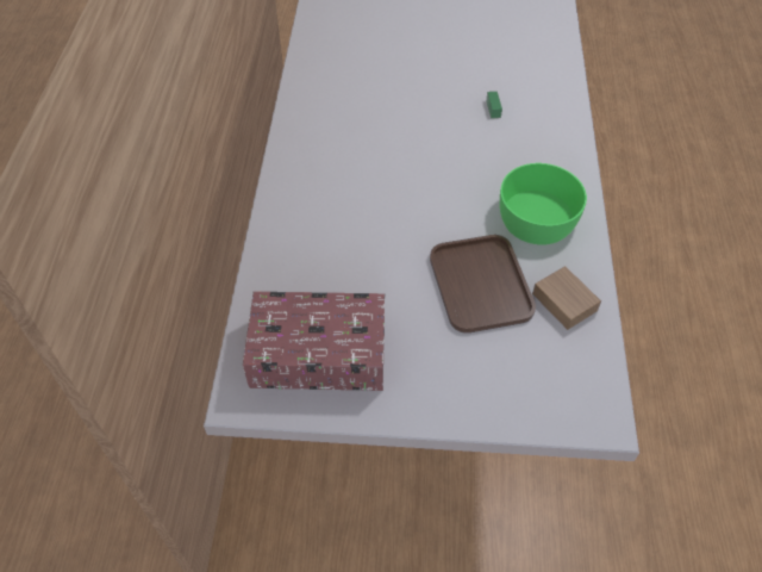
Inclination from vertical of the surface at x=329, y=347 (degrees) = 90
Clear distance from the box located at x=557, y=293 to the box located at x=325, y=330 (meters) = 0.226
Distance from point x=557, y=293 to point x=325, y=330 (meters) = 0.347
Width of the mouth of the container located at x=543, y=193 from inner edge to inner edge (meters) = 0.128
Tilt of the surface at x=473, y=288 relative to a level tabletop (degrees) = 0
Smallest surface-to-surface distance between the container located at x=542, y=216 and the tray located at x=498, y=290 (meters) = 0.016
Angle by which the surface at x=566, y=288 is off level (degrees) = 0
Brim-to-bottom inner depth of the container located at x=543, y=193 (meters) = 0.053
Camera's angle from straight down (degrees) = 37
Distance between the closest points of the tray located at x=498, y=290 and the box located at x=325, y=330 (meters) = 0.092
